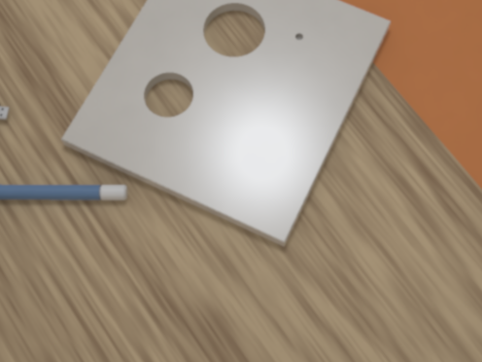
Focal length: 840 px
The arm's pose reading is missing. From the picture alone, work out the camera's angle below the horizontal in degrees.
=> approximately 70 degrees
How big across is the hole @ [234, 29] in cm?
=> approximately 3.7cm
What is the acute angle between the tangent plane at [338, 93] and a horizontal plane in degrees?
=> approximately 0 degrees
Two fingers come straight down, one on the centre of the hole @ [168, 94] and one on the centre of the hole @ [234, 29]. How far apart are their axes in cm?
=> approximately 5.7cm
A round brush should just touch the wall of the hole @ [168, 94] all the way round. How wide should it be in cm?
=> approximately 2.9cm
